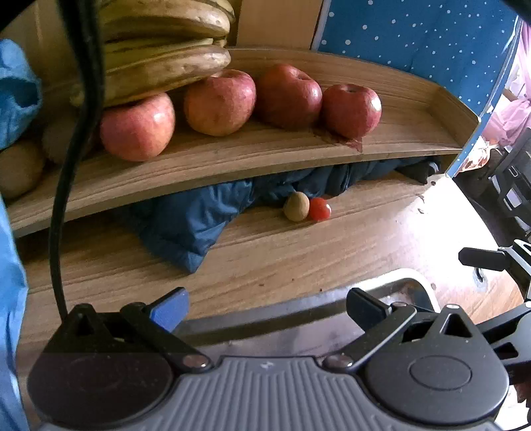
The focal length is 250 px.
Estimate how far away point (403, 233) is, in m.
0.277
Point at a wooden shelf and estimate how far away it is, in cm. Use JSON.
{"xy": [265, 153], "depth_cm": 21.3}
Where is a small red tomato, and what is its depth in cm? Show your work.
Location: (319, 209)
Edges: (318, 221), (321, 198)
Size in pixels = sqrt((321 - 318)^2 + (221 - 198)^2) = 23 px
Physical size ≈ 2.5 cm
Depth = focal length * physical size / size in pixels = 250 * 2.5 / 23 = 27.2 cm
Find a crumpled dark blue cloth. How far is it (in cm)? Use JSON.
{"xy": [199, 219], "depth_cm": 19.9}
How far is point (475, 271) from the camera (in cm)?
26.4
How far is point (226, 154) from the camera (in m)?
0.204
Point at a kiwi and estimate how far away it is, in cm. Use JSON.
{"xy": [296, 206], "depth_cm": 24.5}
